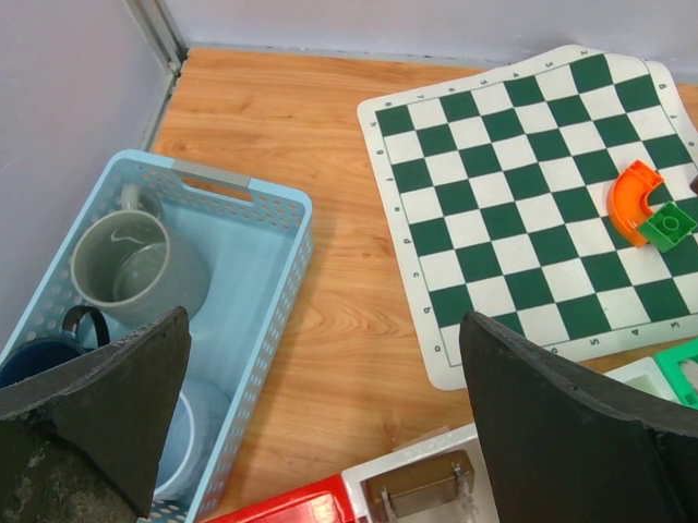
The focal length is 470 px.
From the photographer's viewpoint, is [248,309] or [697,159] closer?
[248,309]

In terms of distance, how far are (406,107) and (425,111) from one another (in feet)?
0.08

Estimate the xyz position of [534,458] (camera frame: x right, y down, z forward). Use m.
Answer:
(0.038, 0.041, 0.099)

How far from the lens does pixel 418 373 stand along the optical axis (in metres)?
0.43

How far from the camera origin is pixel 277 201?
1.384 feet

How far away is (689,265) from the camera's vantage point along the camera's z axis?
0.45m

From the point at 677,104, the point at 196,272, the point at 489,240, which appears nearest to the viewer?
the point at 196,272

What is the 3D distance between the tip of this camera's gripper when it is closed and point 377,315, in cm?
30.9

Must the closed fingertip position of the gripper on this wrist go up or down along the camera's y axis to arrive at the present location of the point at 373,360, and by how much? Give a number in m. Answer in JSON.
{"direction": "down", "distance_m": 0.073}

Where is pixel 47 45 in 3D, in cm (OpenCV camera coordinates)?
(-29.0, -20.9, 43.8)

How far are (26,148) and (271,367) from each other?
312 mm

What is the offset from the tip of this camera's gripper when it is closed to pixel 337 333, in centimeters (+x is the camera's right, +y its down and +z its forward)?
(-0.4, 5.0, 30.1)

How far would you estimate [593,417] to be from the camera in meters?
0.08

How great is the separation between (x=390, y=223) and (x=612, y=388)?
1.323 ft

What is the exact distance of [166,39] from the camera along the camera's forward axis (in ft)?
1.97

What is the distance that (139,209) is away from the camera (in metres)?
0.43

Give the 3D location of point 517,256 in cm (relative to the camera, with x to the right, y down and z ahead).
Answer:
(16.3, -0.5, 46.5)

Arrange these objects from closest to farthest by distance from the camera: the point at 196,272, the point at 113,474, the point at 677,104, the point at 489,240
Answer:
the point at 113,474 < the point at 196,272 < the point at 489,240 < the point at 677,104

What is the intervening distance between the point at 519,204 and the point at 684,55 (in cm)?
25.7

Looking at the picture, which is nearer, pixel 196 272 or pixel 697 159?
pixel 196 272

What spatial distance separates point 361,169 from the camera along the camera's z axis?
516 mm

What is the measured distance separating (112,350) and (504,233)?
42.8 centimetres

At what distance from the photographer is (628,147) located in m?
0.50

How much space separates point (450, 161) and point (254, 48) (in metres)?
0.30

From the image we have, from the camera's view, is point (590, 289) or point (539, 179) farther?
point (539, 179)

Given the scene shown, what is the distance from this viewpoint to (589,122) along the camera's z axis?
0.52 meters

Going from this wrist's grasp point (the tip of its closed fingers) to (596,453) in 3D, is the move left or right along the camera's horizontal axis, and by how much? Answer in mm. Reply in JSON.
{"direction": "right", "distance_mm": 48}
